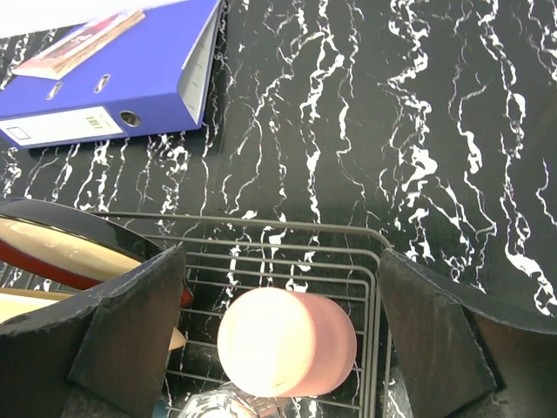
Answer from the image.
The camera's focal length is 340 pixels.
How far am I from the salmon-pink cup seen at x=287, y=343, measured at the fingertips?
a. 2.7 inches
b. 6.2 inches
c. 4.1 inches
a
